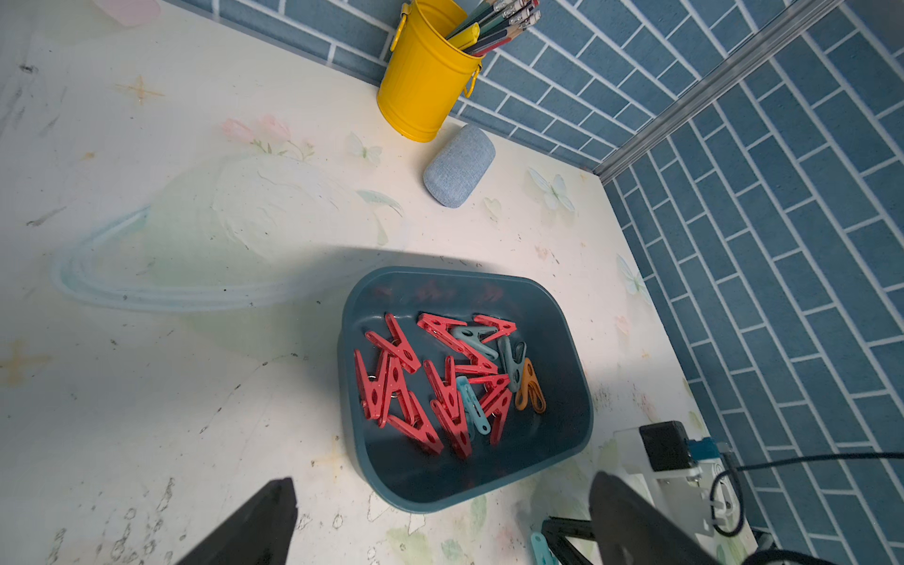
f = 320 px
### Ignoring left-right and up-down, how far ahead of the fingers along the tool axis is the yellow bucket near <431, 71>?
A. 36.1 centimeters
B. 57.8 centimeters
A.

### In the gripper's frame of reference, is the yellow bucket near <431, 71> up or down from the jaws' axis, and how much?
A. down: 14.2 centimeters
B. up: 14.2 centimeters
B.

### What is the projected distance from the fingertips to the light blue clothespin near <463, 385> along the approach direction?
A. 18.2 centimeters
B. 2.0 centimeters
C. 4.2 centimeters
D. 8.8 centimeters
A.

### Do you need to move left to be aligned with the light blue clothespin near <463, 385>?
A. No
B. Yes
A.

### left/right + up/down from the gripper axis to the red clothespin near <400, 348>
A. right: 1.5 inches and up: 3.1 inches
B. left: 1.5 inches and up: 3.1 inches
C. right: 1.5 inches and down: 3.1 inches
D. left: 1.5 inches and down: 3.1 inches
D.

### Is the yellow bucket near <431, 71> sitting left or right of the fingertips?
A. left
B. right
A.

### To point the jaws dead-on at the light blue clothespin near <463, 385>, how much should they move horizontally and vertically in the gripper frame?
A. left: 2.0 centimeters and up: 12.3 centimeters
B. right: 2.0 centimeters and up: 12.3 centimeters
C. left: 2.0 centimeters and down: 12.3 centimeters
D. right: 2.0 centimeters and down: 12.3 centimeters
D.

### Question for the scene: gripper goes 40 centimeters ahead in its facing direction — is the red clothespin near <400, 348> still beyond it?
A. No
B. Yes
A.

